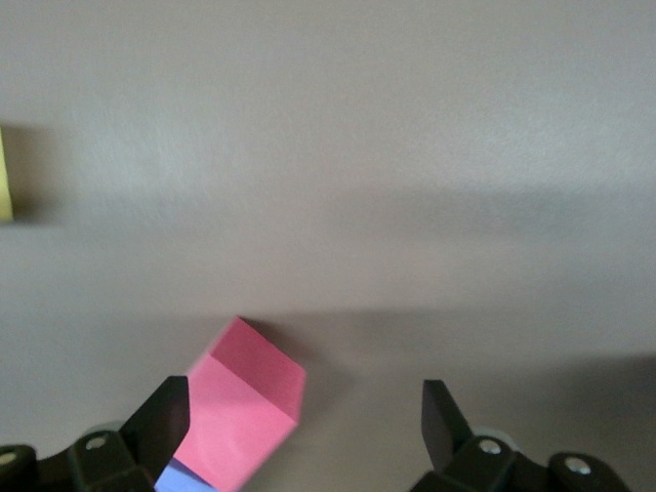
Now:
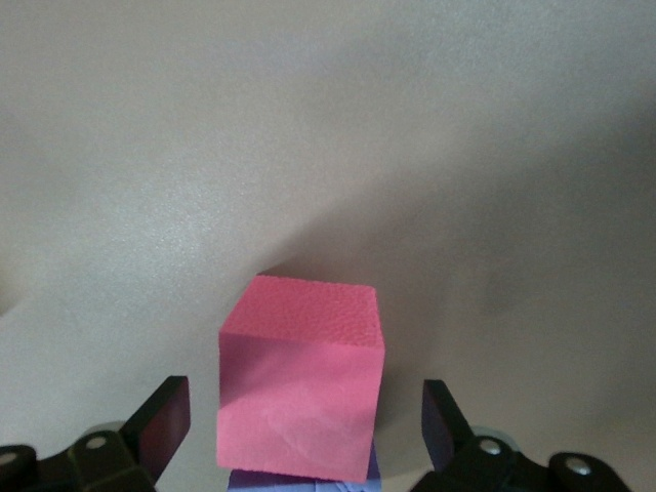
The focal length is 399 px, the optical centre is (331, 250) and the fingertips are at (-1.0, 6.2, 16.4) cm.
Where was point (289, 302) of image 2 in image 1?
[252, 352]
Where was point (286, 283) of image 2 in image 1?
[255, 335]
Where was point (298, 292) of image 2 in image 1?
[260, 347]
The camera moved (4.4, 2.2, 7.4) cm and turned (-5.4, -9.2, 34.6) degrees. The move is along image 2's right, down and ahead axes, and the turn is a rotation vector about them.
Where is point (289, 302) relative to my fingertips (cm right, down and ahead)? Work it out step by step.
Match in image 1: (252, 352)
Lens distortion: small
With the camera's turn undone = (252, 352) rotated by (5.4, 9.2, -34.6) degrees = (373, 322)
Shift in x = 373 - 289 = 84 px
Pixels from centre = 373 - 331 = 42 px
Depth = (focal length × move right - pixels from centre × move ahead) / shift = (399 × 4.4 - 42 × 7.4) / 84 = (1755.6 - 310.8) / 84 = 1444.8 / 84 = 17.2 cm
Right of the camera = (x - centre x) × depth / focal length = (289 - 331) × 17.2 / 399 = -1.8 cm
Down from the camera = (y - centre y) × depth / focal length = (302 - 250) × 17.2 / 399 = 2.2 cm
From the fingertips = (right, down, depth) - fingertips = (-1.8, 2.2, 17.2) - (-1.0, 6.2, 16.4) = (-0.8, -4.0, 0.8) cm
If I closed now, would that point be between the fingertips? no
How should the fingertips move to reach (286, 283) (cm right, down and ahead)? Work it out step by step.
Match in image 1: (255, 335)
Lens distortion: small
With the camera's turn undone = (255, 335) rotated by (5.4, 9.2, -34.6) degrees = (366, 307)
Shift in x = 366 - 286 = 80 px
Pixels from centre = 366 - 331 = 35 px
Depth = (focal length × move right - pixels from centre × move ahead) / shift = (399 × 4.4 - 35 × 7.4) / 80 = (1755.6 - 259) / 80 = 1496.6 / 80 = 18.7 cm
Right of the camera = (x - centre x) × depth / focal length = (286 - 331) × 18.7 / 399 = -2.1 cm
Down from the camera = (y - centre y) × depth / focal length = (283 - 250) × 18.7 / 399 = 1.5 cm
From the fingertips = (right, down, depth) - fingertips = (-2.1, 1.5, 18.7) - (-1.0, 6.2, 16.4) = (-1.1, -4.7, 2.3) cm
If I closed now, would that point be between the fingertips? no
